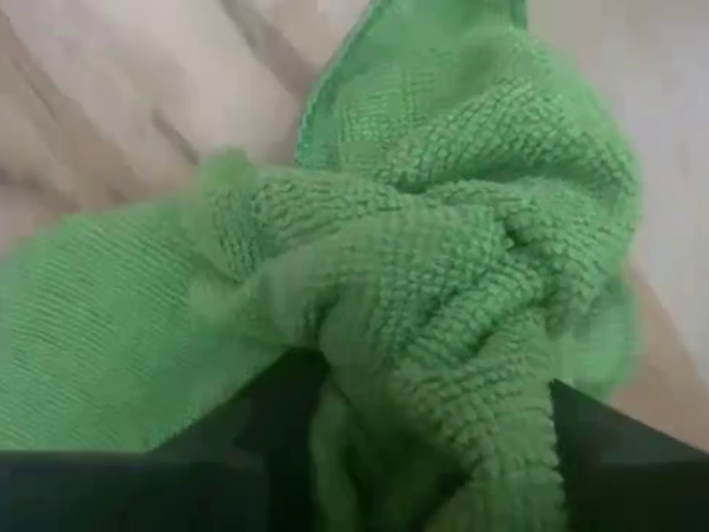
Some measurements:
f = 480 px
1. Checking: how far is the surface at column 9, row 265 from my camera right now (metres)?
0.122
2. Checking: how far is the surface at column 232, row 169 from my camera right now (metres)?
0.135
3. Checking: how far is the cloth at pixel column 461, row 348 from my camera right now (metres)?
0.080
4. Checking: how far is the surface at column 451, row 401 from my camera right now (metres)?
0.073
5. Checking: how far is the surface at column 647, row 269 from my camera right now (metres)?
0.187
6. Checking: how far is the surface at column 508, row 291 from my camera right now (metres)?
0.085
